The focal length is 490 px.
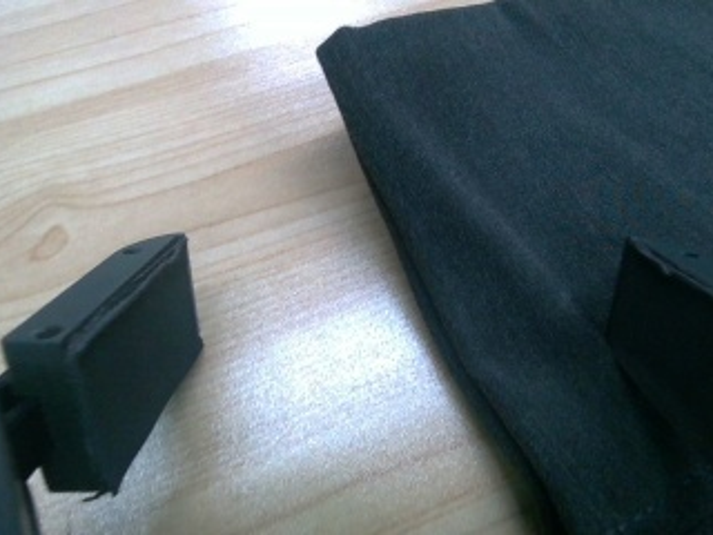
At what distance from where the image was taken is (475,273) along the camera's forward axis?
0.320 feet

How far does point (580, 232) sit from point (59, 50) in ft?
0.504

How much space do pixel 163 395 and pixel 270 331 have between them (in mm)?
31

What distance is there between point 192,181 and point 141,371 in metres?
0.063

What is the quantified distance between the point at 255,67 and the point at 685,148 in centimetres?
11.6

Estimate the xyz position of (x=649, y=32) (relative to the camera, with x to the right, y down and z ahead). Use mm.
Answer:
(85, -68, 136)

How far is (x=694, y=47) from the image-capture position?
0.133 metres

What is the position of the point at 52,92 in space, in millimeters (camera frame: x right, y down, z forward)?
(-86, -49, 138)

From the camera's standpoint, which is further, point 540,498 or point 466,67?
point 466,67

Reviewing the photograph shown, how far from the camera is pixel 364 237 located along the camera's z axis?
11.5cm

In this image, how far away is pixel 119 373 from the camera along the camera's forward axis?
0.229 ft

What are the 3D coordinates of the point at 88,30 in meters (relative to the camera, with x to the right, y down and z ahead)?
(-0.081, -0.072, 0.148)

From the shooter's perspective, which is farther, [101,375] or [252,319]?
[252,319]

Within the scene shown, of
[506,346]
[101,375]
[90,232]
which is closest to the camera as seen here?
[101,375]

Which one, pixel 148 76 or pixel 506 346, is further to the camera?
pixel 148 76

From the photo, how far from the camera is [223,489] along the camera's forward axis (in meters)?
0.095

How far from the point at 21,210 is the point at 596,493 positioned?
0.462 feet

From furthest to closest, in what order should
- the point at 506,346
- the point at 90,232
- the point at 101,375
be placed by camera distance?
1. the point at 90,232
2. the point at 506,346
3. the point at 101,375

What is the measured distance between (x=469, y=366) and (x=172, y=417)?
62 millimetres

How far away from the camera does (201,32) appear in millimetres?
148

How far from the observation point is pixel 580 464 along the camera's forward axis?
0.081 m

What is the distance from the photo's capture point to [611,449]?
82mm

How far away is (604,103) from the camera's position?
0.396ft
